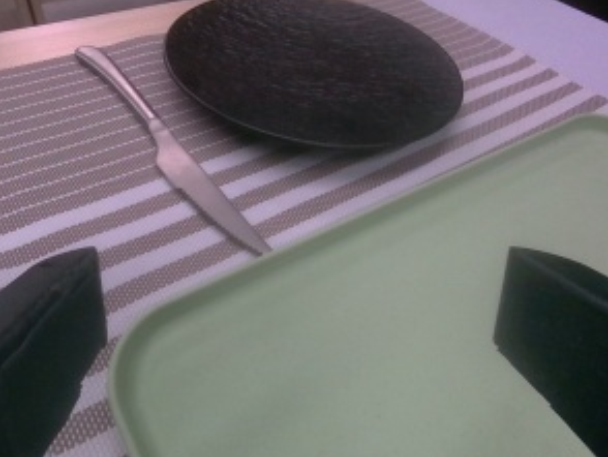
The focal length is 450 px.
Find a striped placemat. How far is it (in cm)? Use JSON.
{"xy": [61, 187], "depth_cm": 24.1}
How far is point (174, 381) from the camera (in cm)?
17.8
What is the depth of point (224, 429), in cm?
16.9
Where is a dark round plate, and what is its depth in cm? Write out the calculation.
Position in the image: (302, 65)
Edge pixels: (167, 48), (461, 91)
Size in pixels = √((461 - 167)² + (91 - 48)²) = 297 px
Real size ≈ 20.0 cm
Depth = focal length × real size / size in pixels = 450 × 20.0 / 297 = 30.3 cm
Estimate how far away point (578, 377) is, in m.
0.074
